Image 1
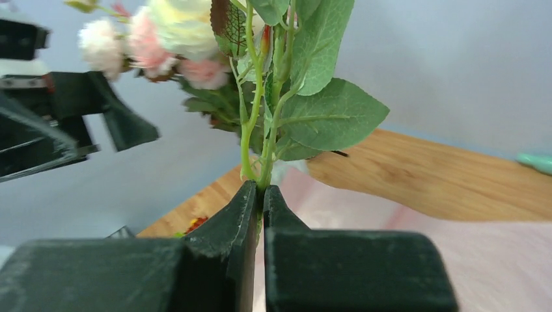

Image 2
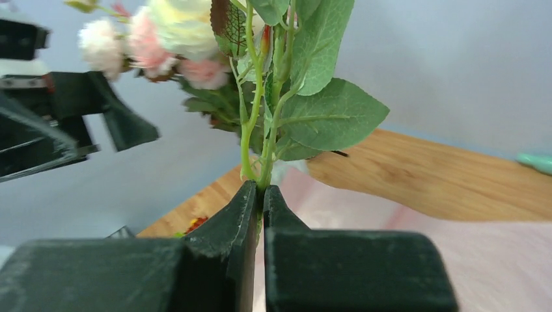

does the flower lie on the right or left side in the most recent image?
left
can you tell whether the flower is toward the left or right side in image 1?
left
